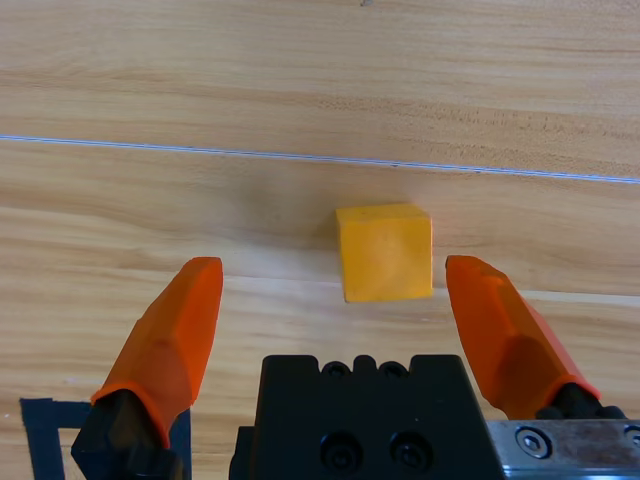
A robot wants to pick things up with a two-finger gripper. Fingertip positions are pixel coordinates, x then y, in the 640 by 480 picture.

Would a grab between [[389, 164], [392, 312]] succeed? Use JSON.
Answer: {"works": true}

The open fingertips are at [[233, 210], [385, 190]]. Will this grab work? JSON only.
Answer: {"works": false, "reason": "finger_hits_object"}

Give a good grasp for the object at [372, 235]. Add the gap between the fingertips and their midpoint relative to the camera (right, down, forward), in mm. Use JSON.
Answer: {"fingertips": [[316, 248], [438, 238]], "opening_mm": 63, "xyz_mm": [29, -2, 201]}

